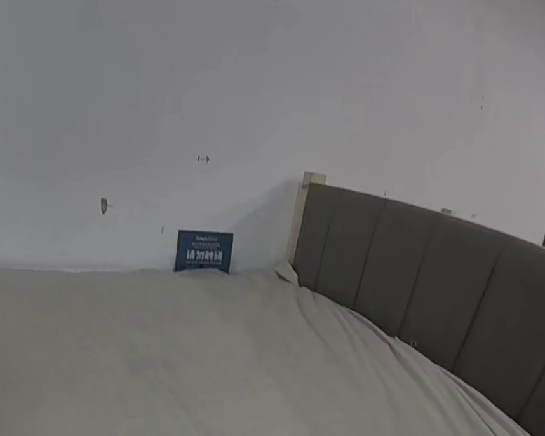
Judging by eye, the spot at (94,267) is 917 mm from the camera.
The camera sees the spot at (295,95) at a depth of 1145 mm.
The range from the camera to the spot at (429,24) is 1407 mm.
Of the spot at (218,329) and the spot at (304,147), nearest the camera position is the spot at (218,329).
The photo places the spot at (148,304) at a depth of 710 mm.
